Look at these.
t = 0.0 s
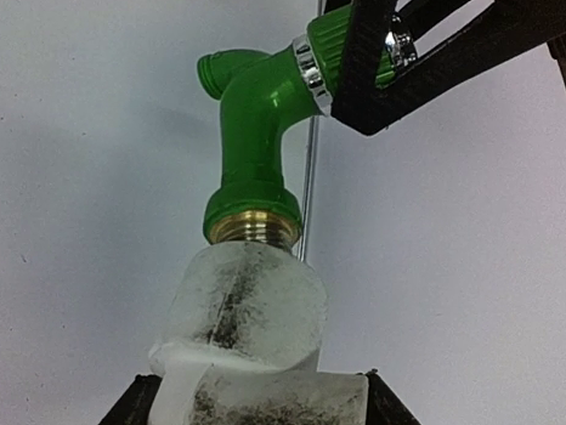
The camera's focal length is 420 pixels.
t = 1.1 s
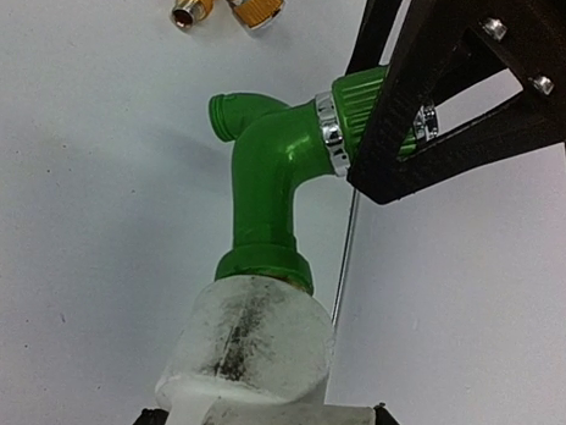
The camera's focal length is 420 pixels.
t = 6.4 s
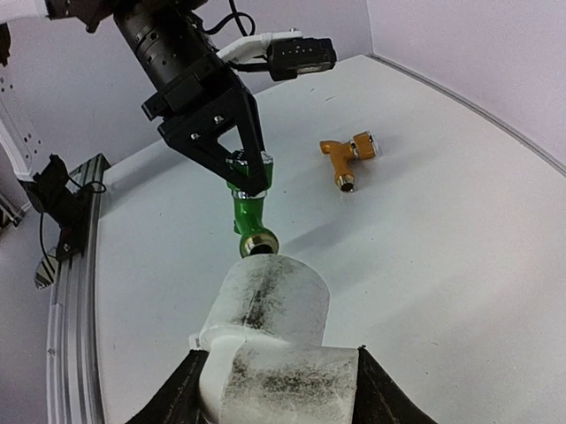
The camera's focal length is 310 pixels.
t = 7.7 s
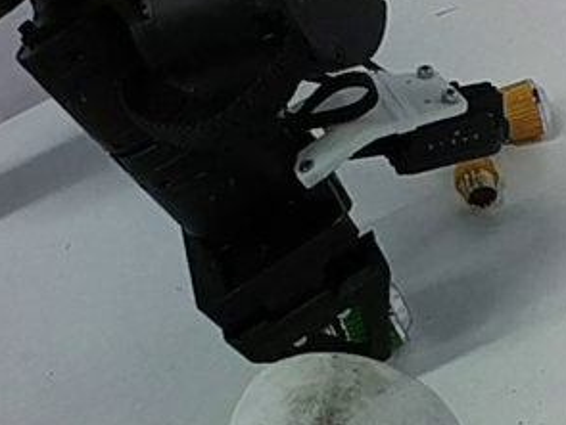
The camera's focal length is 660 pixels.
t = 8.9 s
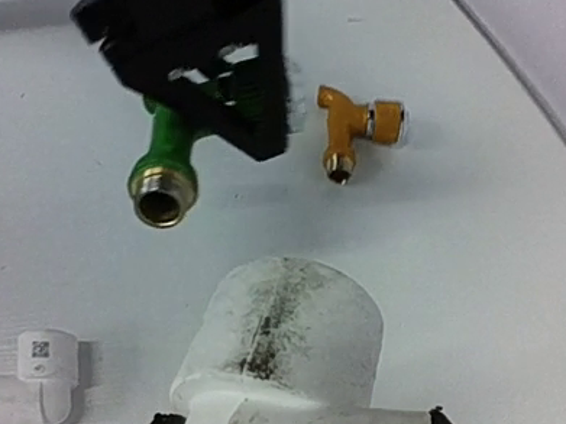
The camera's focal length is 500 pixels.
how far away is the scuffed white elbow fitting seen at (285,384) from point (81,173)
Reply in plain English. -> Around 343 mm, point to point.
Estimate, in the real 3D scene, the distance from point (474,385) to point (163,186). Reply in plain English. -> Straight line: 270 mm.
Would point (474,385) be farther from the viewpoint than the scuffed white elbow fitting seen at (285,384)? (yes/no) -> yes
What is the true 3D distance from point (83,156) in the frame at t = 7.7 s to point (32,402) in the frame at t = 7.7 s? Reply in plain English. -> Best guess: 251 mm.
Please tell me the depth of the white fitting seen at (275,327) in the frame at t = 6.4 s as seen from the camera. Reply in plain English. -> Somewhere near 77 mm.
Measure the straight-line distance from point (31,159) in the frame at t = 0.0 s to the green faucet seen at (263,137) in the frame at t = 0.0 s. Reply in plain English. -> approx 191 mm
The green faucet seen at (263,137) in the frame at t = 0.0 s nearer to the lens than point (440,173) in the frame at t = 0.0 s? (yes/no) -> yes
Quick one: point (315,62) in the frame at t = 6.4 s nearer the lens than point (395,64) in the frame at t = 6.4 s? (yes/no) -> yes
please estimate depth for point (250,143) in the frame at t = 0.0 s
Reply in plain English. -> Maybe 125 mm.
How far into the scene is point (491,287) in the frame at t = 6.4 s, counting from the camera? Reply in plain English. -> I'd estimate 260 mm.
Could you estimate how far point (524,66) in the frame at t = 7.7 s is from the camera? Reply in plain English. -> The camera is 489 mm from point (524,66) in the frame at t = 7.7 s.
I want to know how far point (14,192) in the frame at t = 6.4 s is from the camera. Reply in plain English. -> About 597 mm from the camera.
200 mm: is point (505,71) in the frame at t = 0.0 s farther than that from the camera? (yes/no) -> yes
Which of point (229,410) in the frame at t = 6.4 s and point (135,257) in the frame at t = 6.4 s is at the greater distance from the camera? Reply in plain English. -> Looks like point (135,257) in the frame at t = 6.4 s.
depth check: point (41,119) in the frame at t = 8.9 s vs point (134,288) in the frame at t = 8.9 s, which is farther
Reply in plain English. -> Point (41,119) in the frame at t = 8.9 s lies farther out.
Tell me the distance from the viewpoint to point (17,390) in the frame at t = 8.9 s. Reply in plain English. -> Around 242 mm.
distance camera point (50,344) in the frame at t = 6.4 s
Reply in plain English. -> It's 342 mm away.
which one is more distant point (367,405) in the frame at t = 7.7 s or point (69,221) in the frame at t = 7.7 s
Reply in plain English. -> Point (69,221) in the frame at t = 7.7 s is further.
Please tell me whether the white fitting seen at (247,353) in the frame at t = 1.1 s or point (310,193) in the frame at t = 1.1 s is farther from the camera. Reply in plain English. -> Point (310,193) in the frame at t = 1.1 s is the farther one.
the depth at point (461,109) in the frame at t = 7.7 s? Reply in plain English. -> It's about 256 mm away.
